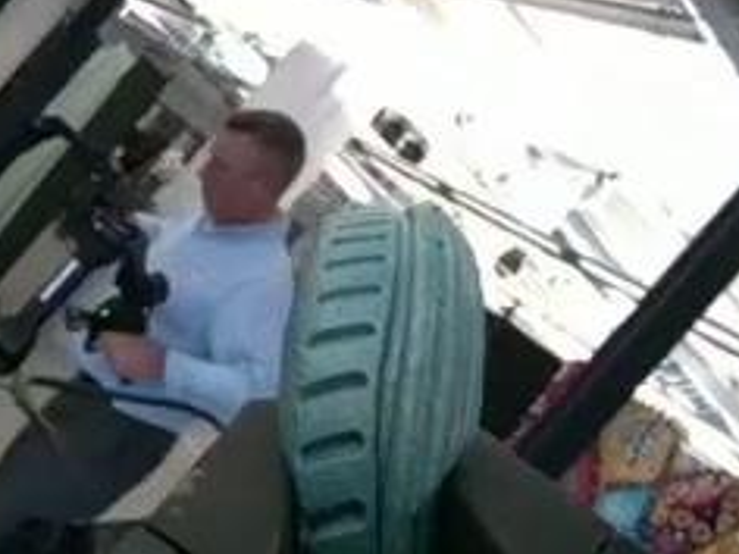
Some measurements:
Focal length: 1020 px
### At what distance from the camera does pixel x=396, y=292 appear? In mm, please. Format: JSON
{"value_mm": 96}

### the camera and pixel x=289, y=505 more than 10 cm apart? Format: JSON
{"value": false}

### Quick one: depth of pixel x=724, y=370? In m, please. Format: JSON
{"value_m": 4.681}

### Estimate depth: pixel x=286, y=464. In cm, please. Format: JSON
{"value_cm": 8.7}

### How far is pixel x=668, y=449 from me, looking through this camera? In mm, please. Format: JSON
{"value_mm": 2974}

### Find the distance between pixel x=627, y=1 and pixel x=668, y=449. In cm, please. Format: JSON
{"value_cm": 162.7}

